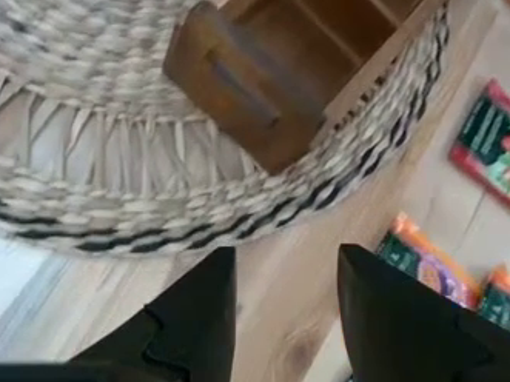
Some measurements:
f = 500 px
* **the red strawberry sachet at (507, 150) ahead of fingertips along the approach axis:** 19.5 centimetres
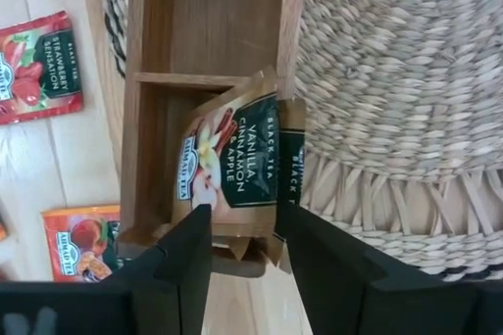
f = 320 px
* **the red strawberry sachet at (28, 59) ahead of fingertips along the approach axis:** 13.2 centimetres
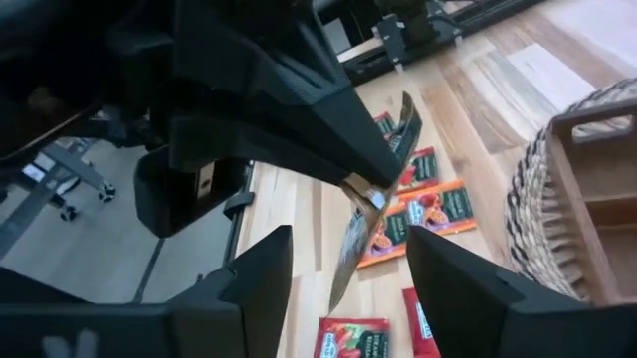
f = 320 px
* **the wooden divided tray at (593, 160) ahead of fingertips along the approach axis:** 18.1 centimetres
